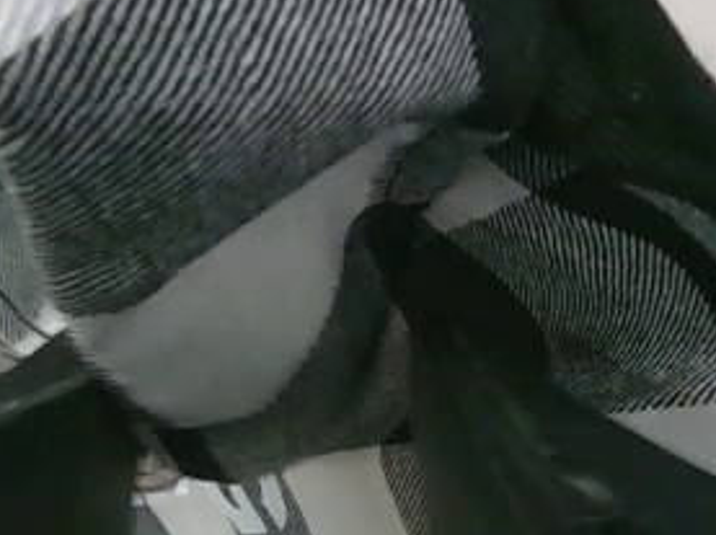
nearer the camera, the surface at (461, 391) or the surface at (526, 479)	the surface at (526, 479)
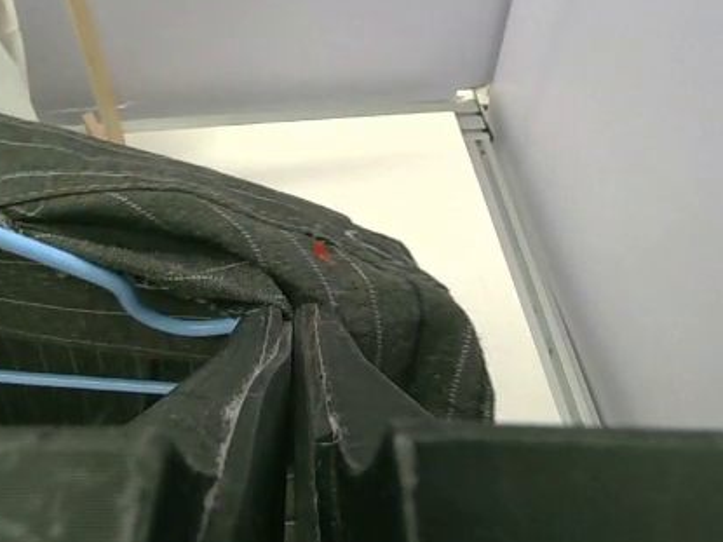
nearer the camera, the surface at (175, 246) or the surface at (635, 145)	the surface at (175, 246)
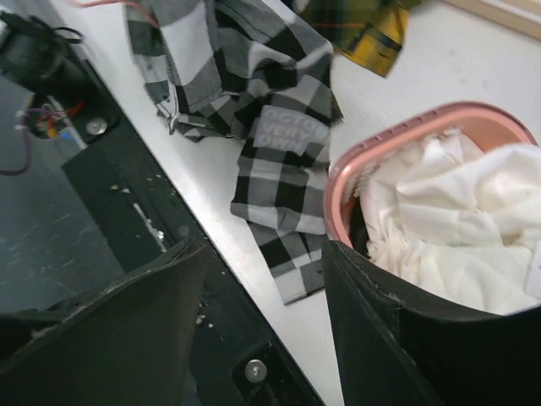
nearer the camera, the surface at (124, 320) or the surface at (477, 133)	the surface at (124, 320)
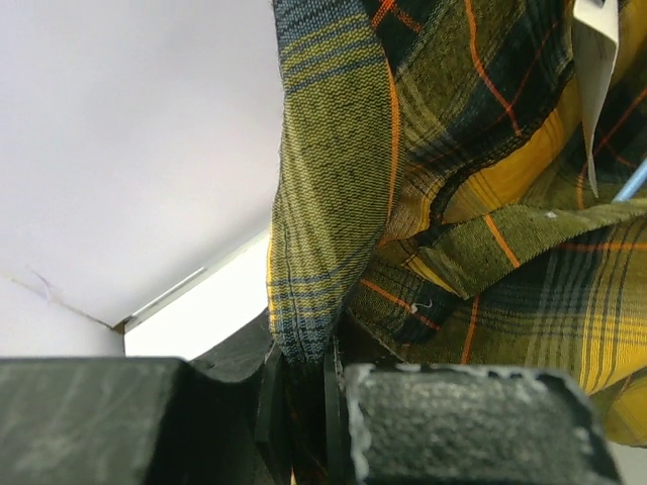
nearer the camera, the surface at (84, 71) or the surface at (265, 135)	the surface at (84, 71)
